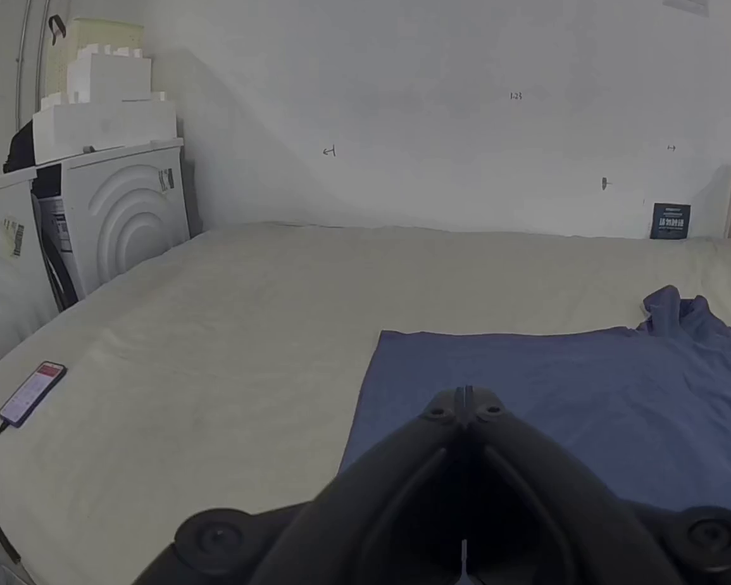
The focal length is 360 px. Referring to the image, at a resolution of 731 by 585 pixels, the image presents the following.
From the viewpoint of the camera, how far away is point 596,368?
0.438 metres

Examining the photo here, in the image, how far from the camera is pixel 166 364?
55.0cm

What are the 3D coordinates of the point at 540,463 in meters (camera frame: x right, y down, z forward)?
(0.036, 0.040, 0.069)

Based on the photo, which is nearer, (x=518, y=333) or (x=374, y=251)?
(x=518, y=333)

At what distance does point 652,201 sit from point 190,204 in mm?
1888

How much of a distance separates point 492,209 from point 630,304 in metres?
0.671

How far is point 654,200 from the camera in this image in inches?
38.32

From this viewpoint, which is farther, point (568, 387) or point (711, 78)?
point (711, 78)

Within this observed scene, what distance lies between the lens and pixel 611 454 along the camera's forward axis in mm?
312

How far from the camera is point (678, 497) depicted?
0.233 meters

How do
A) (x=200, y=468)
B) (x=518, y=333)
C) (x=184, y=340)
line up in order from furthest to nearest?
(x=184, y=340), (x=518, y=333), (x=200, y=468)

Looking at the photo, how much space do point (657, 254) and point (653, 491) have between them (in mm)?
837

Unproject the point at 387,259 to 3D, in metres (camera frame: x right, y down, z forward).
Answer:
(0.054, -0.085, 0.924)

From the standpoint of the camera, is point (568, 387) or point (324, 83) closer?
point (568, 387)

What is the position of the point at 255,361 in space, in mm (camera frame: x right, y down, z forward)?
(-175, 109, 556)

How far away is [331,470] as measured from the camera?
0.369 metres

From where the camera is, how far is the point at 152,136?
113.5cm

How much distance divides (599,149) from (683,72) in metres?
0.477

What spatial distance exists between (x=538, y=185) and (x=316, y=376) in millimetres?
985

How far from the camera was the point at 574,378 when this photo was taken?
0.430m

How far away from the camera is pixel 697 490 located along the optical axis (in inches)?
9.01

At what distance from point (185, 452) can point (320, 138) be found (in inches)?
43.40

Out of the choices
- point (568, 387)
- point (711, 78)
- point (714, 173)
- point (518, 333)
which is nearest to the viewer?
point (568, 387)
